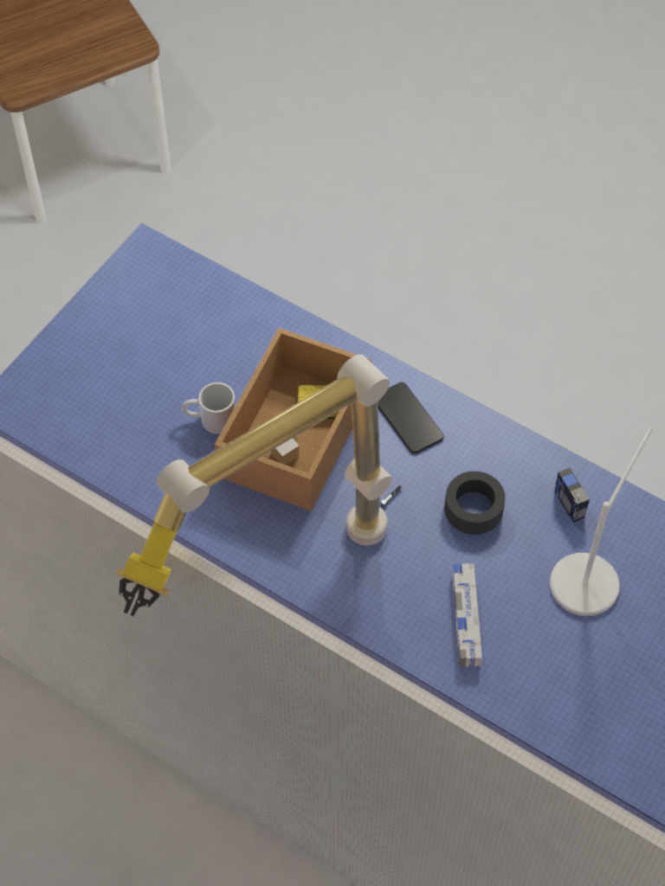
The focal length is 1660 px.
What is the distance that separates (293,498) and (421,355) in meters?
1.209

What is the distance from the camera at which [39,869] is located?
3.610 m

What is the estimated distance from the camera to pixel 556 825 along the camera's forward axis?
8.733ft

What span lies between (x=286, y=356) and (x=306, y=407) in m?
0.660

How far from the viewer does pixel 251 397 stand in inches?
128.46

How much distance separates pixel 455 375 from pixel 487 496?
109.8cm

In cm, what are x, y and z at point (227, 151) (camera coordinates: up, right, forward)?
(82.7, -29.9, 471.5)

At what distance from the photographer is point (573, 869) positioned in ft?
9.074

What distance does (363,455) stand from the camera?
2.933 meters

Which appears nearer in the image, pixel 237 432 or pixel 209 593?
pixel 209 593

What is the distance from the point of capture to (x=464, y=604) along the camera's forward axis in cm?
307.9

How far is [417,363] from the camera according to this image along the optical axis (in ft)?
14.183

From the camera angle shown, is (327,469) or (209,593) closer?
(209,593)

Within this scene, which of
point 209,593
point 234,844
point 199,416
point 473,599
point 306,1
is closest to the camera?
point 209,593

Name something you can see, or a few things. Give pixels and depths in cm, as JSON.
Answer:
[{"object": "box", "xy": [467, 615], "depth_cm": 306.7}]

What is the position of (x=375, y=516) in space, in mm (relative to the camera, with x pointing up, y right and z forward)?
(-138, 81, 3134)

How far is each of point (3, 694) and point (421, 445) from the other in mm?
1219

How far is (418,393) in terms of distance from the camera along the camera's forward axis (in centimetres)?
337.7
